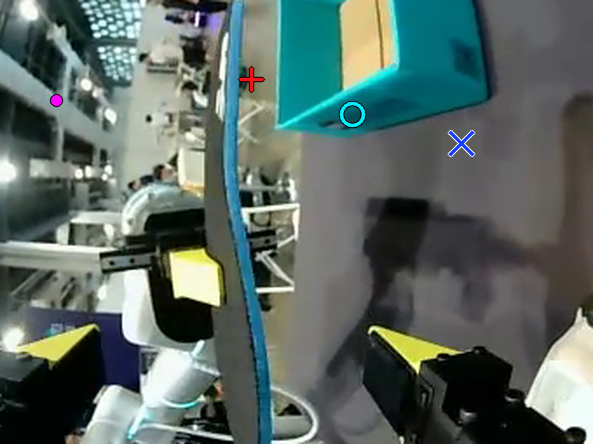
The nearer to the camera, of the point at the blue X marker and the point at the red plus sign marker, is the point at the blue X marker.
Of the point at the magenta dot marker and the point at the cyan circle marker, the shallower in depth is the point at the cyan circle marker.
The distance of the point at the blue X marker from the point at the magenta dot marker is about 8.045 m.
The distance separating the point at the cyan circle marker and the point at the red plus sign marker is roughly 4.155 m.
